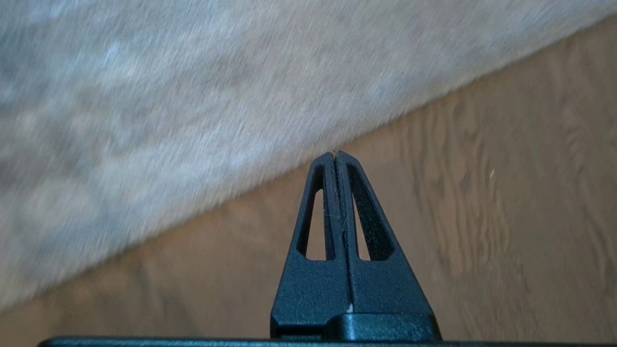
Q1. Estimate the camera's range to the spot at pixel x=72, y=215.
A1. That's 37.9 cm.

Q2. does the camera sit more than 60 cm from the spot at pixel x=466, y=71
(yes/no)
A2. No.

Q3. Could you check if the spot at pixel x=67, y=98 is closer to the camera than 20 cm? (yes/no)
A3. No.

